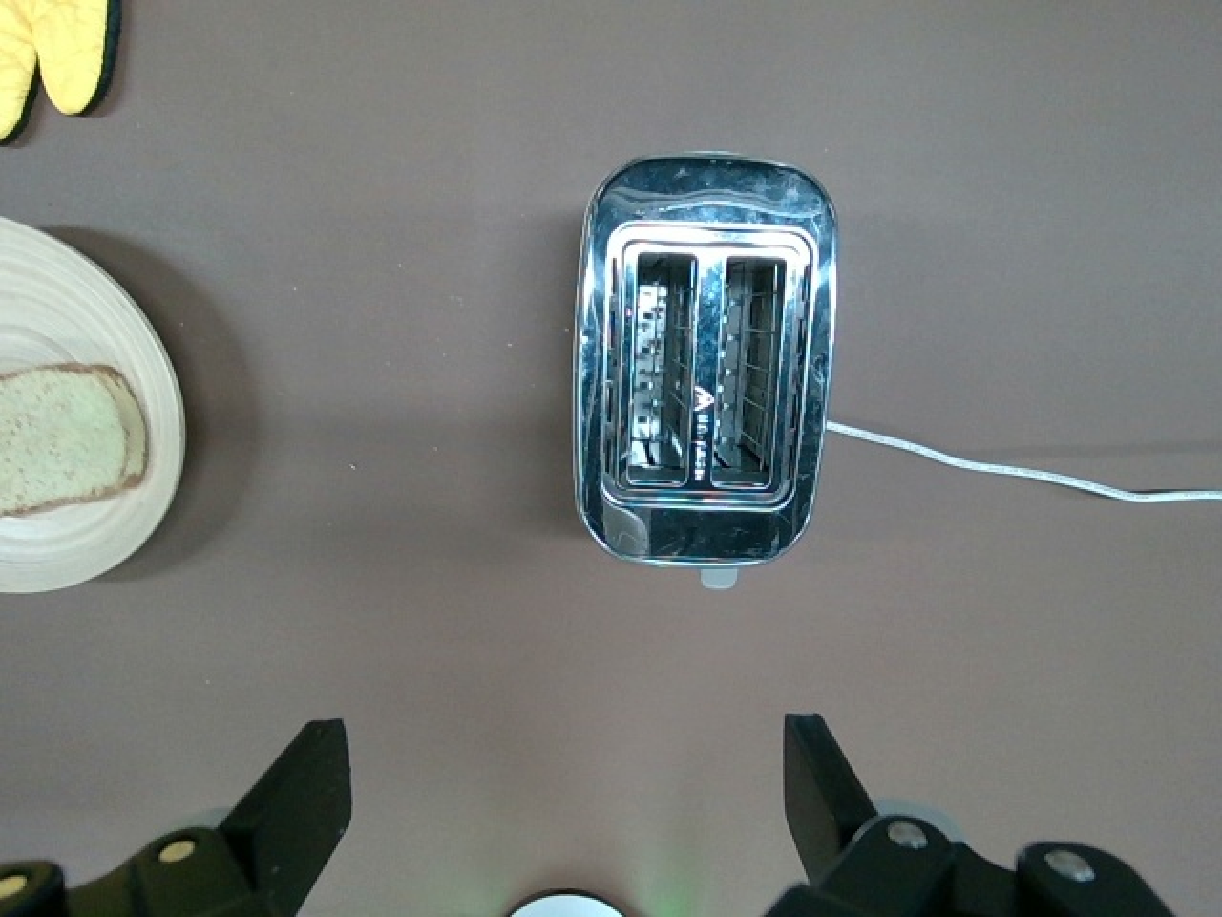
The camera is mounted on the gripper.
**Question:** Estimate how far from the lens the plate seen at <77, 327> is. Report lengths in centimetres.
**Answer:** 58.7 centimetres.

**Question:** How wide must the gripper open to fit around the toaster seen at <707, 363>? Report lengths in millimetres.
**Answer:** 155 millimetres.

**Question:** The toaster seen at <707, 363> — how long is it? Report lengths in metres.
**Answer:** 0.242 metres.

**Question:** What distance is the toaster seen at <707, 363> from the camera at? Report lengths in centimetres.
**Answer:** 44.4 centimetres.

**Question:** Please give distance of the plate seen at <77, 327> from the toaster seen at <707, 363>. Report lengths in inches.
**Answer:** 20.1 inches.

